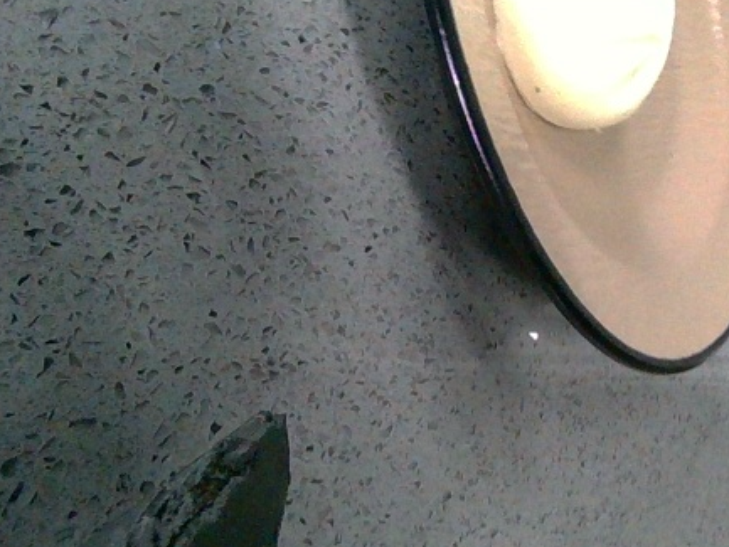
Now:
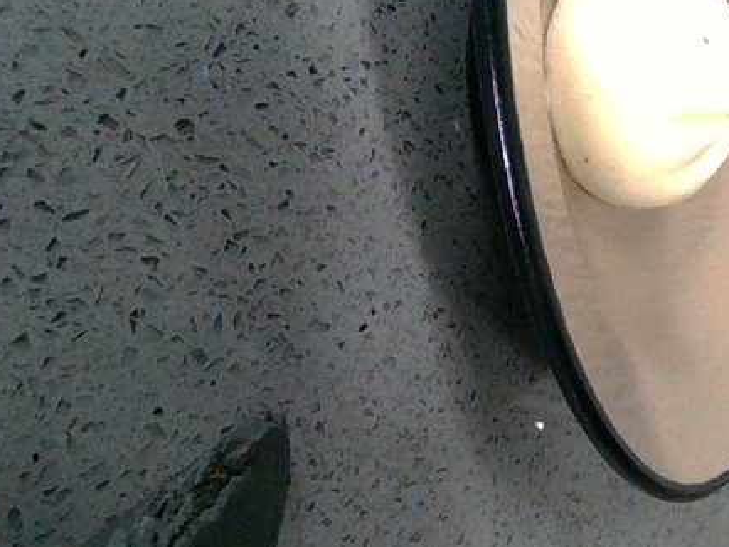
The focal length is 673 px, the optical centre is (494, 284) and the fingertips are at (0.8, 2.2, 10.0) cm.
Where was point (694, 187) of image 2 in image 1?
[635, 104]
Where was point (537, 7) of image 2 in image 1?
out of view
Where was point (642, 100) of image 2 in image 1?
[575, 32]
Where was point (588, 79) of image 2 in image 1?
[528, 20]
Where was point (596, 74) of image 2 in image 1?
[535, 16]
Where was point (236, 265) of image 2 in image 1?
[258, 199]
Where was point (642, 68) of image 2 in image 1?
[572, 5]
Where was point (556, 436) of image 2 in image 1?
[551, 345]
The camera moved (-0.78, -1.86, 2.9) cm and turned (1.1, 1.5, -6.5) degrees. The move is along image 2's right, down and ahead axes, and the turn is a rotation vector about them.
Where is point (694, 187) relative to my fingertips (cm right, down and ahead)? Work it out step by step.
Match in image 1: (635, 104)
Lens distortion: small
Without the rotation = (635, 104) rotated by (-1.1, -1.5, 6.5) degrees = (635, 135)
Shift in x = 635 − 694 = -59 px
Pixels from centre = 635 − 494 = 141 px
Depth = (focal length × move right − pixels from centre × move ahead) ÷ shift = (673 × (-0.78) − 141 × 2.9) ÷ (-59) = (-524.94 − 408.9) ÷ (-59) = -933.84 ÷ (-59) = 15.8 cm
Right of the camera = (x − centre x) × depth ÷ focal length = (694 − 494) × 15.8 ÷ 673 = 4.7 cm
Down from the camera = (y − centre y) × depth ÷ focal length = (187 − 284) × 15.8 ÷ 673 = -2.3 cm
From the fingertips = (right, down, depth) − fingertips = (4.7, -2.3, 15.8) − (0.8, 2.2, 10.0) = (3.9, -4.5, 5.8) cm
Is that point where the fingertips would close? no
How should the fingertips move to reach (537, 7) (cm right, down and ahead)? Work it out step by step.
Match in image 1: out of view, so can't triangulate
Depth by eye ≈ 11.1 cm
Right of the camera = (x − centre x) × depth ÷ focal length = (537 − 494) × 11.1 ÷ 673 = 0.7 cm
Down from the camera = (y − centre y) × depth ÷ focal length = (7 − 284) × 11.1 ÷ 673 = -4.6 cm
From the fingertips = (right, down, depth) − fingertips = (0.7, -4.6, 11.1) − (0.8, 2.2, 10.0) = (-0.1, -6.8, 1.1) cm
Is that point where the fingertips would close? no
